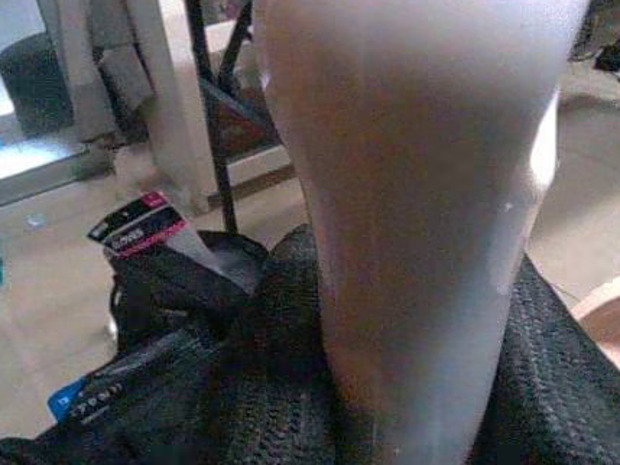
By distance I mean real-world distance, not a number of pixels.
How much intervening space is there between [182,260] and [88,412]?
0.791 feet

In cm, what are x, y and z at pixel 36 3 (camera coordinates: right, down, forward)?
(-67.5, -56.7, 146.6)

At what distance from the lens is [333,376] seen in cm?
6.3

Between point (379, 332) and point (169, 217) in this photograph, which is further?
point (169, 217)

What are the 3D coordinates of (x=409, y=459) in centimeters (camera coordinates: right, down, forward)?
(1.1, 2.4, 6.2)

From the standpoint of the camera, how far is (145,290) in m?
0.843

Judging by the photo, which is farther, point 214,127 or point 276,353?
point 214,127

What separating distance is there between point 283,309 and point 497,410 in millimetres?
25

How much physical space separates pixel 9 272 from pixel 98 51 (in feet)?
1.778

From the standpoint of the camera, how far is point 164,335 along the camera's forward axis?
0.792 m

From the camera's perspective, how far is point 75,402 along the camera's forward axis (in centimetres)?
73.4

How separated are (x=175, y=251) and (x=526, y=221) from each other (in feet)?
2.833

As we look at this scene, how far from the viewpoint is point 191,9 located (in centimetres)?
93.4

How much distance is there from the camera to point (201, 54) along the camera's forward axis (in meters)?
0.993

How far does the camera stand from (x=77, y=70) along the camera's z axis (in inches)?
55.16

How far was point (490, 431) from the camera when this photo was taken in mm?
62

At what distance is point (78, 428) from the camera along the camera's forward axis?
0.738 metres

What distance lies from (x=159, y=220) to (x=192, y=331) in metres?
0.179

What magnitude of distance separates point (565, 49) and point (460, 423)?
0.040 m

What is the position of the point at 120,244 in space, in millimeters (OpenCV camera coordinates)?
(-277, 18, 879)

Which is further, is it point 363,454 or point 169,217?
point 169,217
